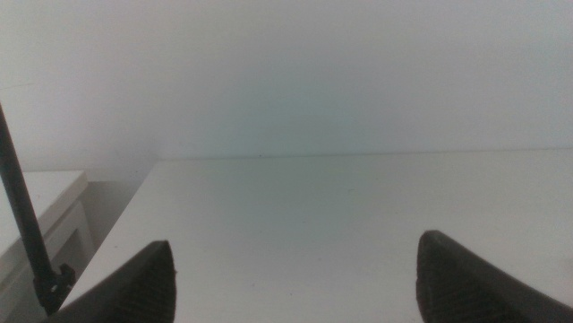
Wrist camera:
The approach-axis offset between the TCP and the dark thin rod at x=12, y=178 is 28.8 centimeters.
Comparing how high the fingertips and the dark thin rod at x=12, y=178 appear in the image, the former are lower.
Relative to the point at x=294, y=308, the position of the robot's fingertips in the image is higher.
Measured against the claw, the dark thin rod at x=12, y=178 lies left.
